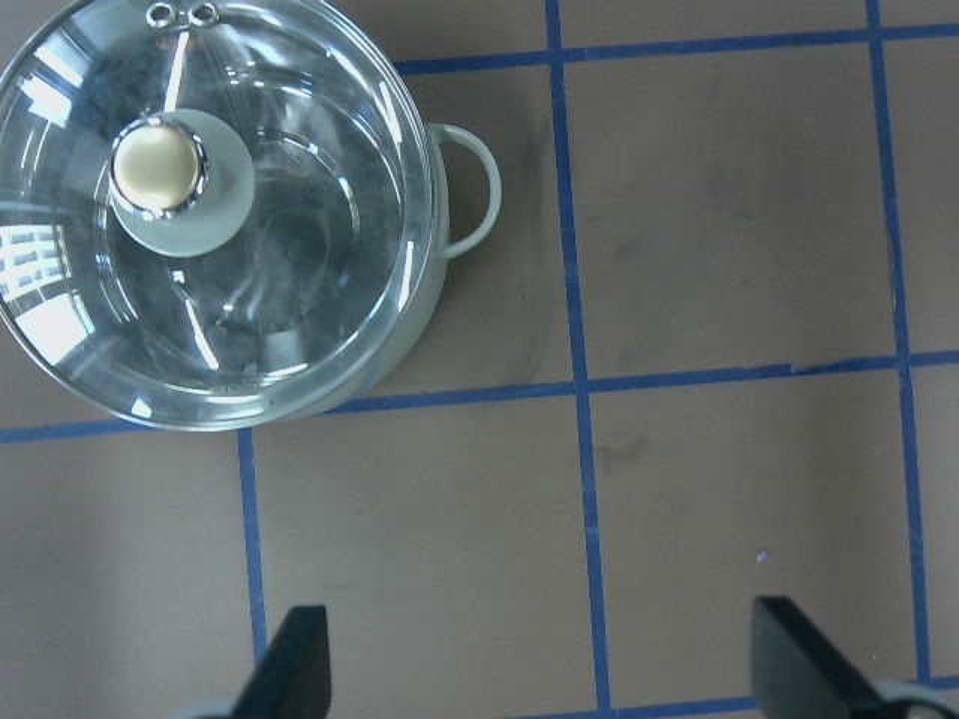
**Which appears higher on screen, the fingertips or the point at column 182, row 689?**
the fingertips

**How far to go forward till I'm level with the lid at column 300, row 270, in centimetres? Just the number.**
29.8

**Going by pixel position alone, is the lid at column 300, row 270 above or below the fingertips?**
above

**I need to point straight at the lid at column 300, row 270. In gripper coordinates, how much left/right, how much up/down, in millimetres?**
131 left and 89 up

